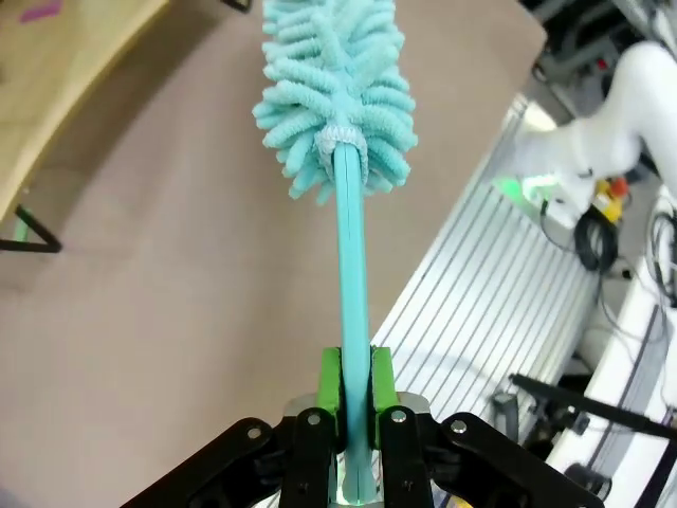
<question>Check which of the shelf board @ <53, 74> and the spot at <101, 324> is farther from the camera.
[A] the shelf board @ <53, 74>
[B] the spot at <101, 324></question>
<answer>B</answer>
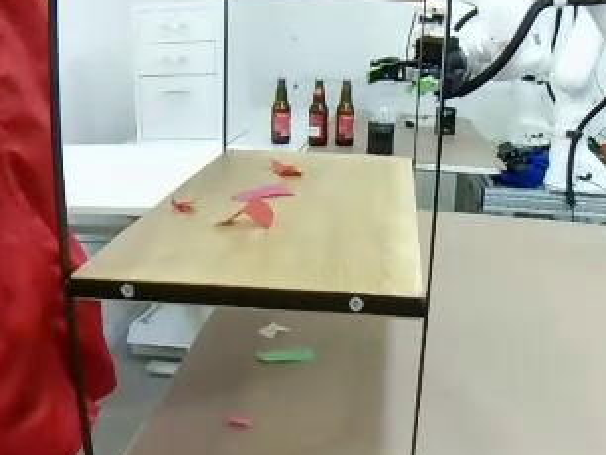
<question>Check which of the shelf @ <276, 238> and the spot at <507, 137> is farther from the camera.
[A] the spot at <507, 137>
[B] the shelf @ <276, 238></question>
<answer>A</answer>
